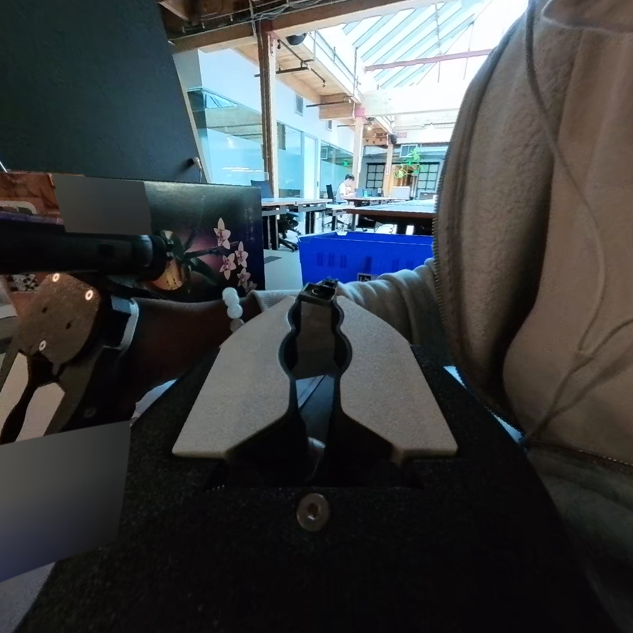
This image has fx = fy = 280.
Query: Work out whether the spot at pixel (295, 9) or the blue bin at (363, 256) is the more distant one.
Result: The spot at pixel (295, 9)
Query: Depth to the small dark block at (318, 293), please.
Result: Roughly 0.14 m
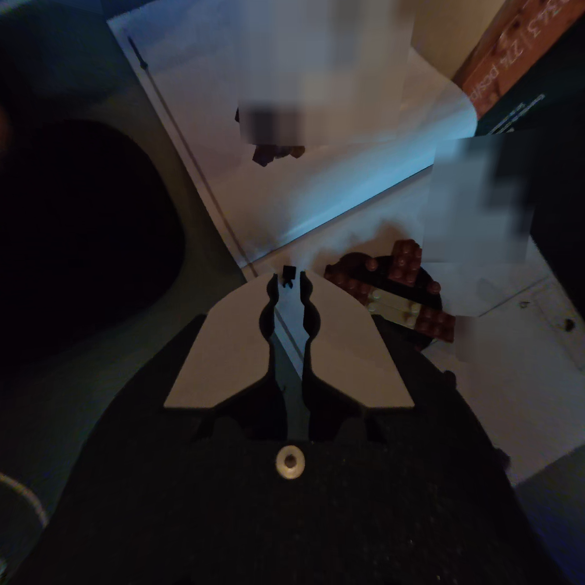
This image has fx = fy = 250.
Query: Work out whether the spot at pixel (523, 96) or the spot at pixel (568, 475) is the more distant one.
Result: The spot at pixel (568, 475)
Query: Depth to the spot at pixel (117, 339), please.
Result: Roughly 0.15 m
